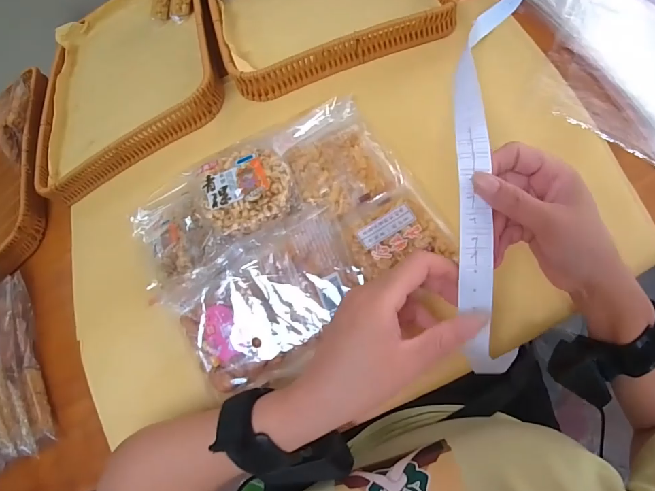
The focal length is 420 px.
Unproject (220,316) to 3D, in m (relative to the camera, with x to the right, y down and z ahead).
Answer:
(-0.084, 0.054, 0.316)

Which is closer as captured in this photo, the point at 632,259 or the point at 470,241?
the point at 470,241

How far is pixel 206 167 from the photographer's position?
34.2 cm

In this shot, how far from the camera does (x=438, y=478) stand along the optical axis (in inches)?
9.19

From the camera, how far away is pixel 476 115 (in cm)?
25.7

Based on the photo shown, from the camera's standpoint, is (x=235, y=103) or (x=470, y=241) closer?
(x=470, y=241)

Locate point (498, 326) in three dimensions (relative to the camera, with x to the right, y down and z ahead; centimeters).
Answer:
(12.8, 6.1, 29.3)

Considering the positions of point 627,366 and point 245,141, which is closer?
point 627,366

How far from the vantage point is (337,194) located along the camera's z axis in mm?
338

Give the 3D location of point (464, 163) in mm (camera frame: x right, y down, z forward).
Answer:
(82, -51, 241)

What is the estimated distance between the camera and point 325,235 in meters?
0.314

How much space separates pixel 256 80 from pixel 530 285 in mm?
308

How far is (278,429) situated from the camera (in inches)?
9.04

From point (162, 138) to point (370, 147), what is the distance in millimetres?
223

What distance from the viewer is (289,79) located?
39.0 cm

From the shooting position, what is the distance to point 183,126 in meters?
0.406

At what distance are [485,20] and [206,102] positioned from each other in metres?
0.301

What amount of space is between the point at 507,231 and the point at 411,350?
10.8 centimetres

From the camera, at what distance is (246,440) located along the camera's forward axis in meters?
0.224

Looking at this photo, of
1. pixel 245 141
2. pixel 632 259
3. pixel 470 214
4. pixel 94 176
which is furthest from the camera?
pixel 94 176

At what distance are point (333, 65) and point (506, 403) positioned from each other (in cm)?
40.1

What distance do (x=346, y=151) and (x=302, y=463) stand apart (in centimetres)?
24.4

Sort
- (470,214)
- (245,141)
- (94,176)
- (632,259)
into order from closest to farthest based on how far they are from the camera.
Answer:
1. (470,214)
2. (632,259)
3. (245,141)
4. (94,176)
